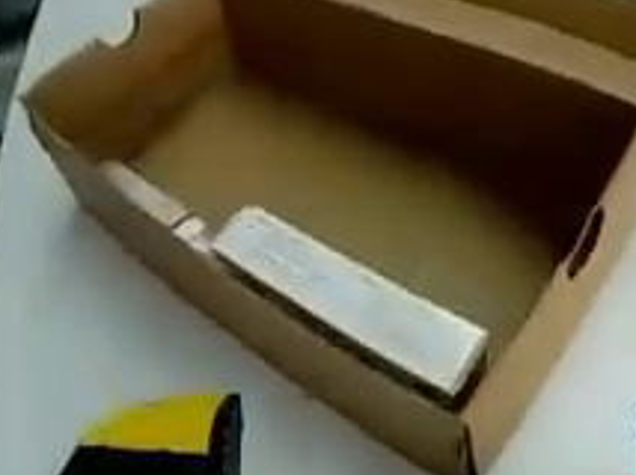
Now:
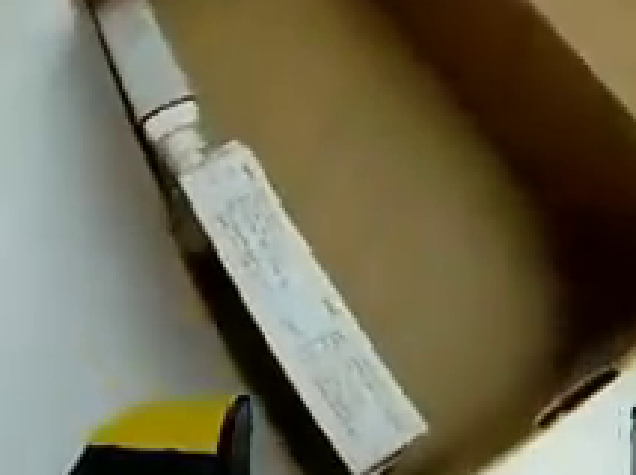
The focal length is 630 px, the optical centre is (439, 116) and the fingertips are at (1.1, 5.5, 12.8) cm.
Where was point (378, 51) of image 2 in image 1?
[326, 139]
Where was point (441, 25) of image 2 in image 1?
[367, 92]
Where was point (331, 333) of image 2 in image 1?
[377, 297]
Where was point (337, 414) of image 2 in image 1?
[410, 349]
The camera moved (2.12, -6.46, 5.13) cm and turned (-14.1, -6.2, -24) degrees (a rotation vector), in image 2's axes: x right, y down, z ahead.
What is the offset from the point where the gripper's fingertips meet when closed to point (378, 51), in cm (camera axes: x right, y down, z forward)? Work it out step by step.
In image 1: (326, 139)
Lens distortion: small
Without the rotation = (326, 139) rotated by (14.1, 6.2, 24) degrees = (424, -48)
Disparity in y = -48 - 51 = -99 px
Pixels from centre = -48 - 116 = -164 px
Depth = (focal length · move down - pixels from centre · move ahead) / disparity = (630 · (-6.46) - (-164) · 5.13) / (-99) = (-4069.8 - (-841.32)) / (-99) = -3228.48 / (-99) = 32.6 cm
Right of the camera = (x - centre x) · depth / focal length = (378 - 439) · 32.6 / 630 = -3.2 cm
Down from the camera = (y - centre y) · depth / focal length = (51 - 116) · 32.6 / 630 = -3.4 cm
Offset = (right, down, depth) - fingertips = (-3.2, -3.4, 32.6) - (1.1, 5.5, 12.8) = (-4.3, -8.9, 19.8) cm
Would closing now pinch that exact spot? no
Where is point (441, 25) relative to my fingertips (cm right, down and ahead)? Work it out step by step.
In image 1: (367, 92)
Lens distortion: small
Without the rotation = (367, 92) rotated by (14.1, 6.2, 24) degrees = (482, -77)
Disparity in y = -77 - 25 = -102 px
Pixels from centre = -77 - 116 = -193 px
Depth = (focal length · move down - pixels from centre · move ahead) / disparity = (630 · (-6.46) - (-193) · 5.13) / (-102) = (-4069.8 - (-990.09)) / (-102) = -3079.71 / (-102) = 30.2 cm
Right of the camera = (x - centre x) · depth / focal length = (441 - 439) · 30.2 / 630 = 0.1 cm
Down from the camera = (y - centre y) · depth / focal length = (25 - 116) · 30.2 / 630 = -4.4 cm
Offset = (right, down, depth) - fingertips = (0.1, -4.4, 30.2) - (1.1, 5.5, 12.8) = (-1.0, -9.9, 17.4) cm
Would closing now pinch that exact spot? no
